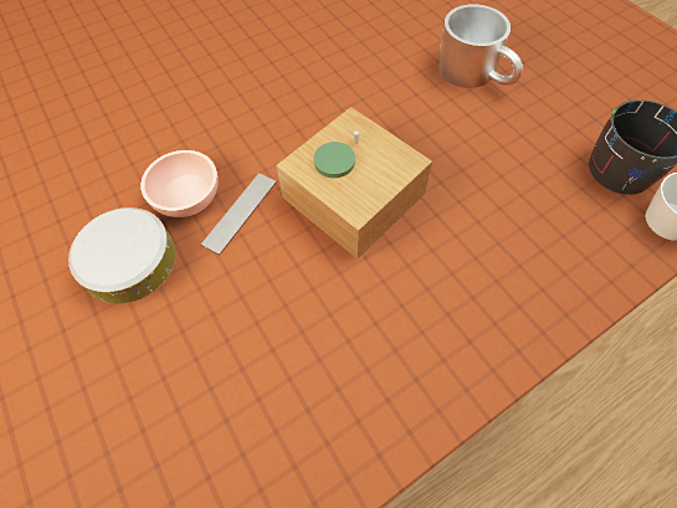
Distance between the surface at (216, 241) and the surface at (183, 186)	7.9 centimetres
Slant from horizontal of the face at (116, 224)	0°
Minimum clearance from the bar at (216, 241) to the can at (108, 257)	2.4 centimetres
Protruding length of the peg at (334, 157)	0.6 centimetres
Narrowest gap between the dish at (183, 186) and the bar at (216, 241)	1.9 centimetres
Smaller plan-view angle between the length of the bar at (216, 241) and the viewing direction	31°
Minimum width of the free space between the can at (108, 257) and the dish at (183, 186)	0.8 centimetres
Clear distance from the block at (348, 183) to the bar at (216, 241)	1.6 centimetres
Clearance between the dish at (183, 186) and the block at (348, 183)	6.2 centimetres
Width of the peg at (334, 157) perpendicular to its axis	3.8 centimetres
